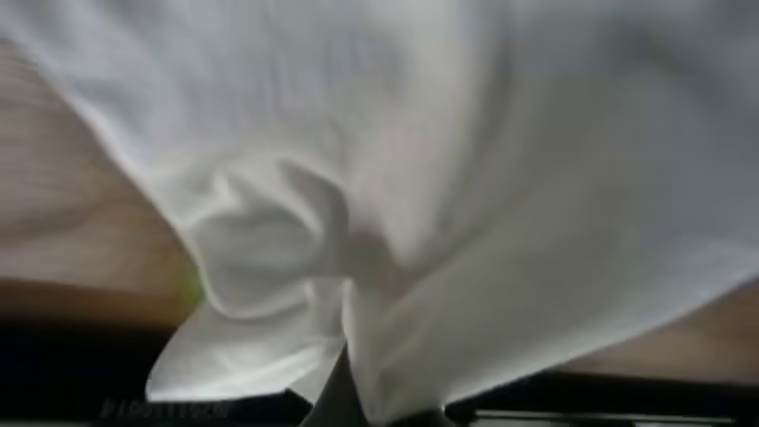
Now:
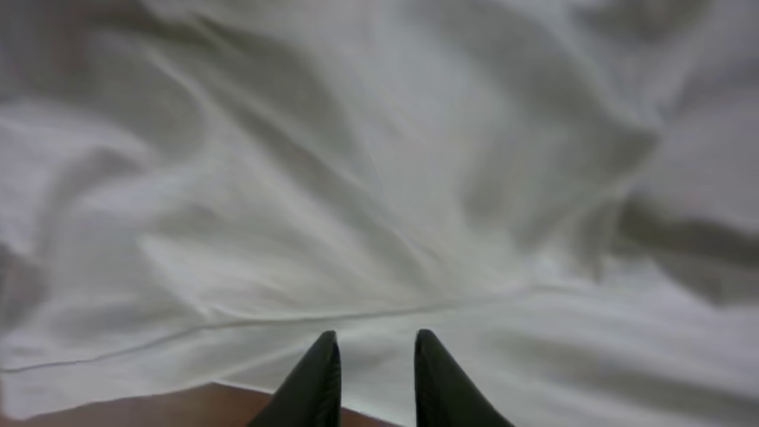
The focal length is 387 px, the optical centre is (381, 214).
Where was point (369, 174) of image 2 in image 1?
out of view
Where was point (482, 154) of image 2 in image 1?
out of view
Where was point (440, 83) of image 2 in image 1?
out of view
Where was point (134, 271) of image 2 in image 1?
out of view
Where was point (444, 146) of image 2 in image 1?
out of view
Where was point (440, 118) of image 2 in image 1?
out of view
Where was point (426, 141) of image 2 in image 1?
out of view
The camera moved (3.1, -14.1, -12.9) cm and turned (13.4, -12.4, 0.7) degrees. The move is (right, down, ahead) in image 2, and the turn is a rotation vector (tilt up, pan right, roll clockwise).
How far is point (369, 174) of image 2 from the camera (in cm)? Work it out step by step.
Match in image 1: out of view, so can't triangulate
Estimated depth ≈ 12.6 cm
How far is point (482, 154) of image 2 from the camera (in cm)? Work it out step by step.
Match in image 1: out of view, so can't triangulate
Estimated depth ≈ 11.9 cm
